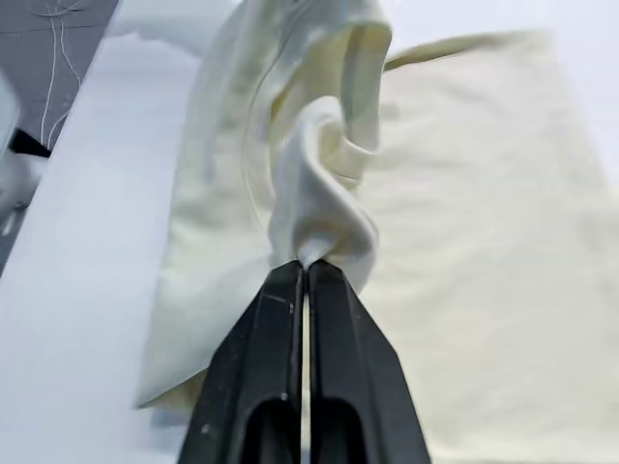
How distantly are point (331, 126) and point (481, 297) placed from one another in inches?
5.33

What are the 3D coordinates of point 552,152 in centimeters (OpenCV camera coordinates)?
(16.9, -6.6, 20.3)

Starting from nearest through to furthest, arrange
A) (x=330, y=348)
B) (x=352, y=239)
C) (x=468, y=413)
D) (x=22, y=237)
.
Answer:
1. (x=330, y=348)
2. (x=352, y=239)
3. (x=468, y=413)
4. (x=22, y=237)

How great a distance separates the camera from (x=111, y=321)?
0.178 meters

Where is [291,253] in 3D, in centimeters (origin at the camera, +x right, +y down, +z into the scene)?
(-0.6, 0.2, 9.3)

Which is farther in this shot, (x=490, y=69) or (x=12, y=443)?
(x=490, y=69)

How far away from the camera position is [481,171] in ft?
0.659

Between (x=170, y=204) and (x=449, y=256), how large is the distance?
0.186 m

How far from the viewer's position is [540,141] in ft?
0.678

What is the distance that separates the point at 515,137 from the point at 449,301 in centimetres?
13.2

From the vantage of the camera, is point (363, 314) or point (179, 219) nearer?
point (363, 314)

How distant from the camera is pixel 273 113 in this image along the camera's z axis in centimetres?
14.7

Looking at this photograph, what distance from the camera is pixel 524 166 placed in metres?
0.201

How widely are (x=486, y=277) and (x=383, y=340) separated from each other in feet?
0.472

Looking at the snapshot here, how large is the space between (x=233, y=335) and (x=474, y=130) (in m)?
0.226

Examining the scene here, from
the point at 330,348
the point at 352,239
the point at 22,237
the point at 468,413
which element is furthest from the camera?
the point at 22,237

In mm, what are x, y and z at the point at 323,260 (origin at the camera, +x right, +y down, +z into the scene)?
(4, 4, 89)

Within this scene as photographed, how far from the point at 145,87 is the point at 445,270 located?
270mm

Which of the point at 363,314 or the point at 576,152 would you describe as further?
the point at 576,152

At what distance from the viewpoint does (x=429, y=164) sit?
0.672ft

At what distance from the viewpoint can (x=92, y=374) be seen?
0.552 ft

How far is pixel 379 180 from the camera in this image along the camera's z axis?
0.203m

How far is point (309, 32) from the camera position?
12.7 cm
